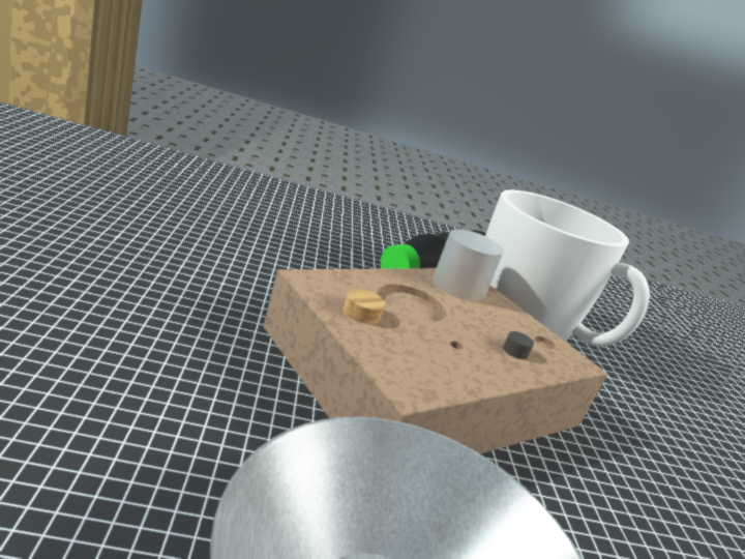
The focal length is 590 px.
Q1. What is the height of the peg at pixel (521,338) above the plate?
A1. about 1 centimeter

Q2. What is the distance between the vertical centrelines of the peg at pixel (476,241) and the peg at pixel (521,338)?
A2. about 8 centimeters

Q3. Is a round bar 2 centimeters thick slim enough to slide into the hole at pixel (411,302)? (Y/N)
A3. Y

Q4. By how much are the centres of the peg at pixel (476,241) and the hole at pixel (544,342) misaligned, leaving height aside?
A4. about 7 centimeters

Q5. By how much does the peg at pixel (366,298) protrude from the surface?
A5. about 1 centimeter

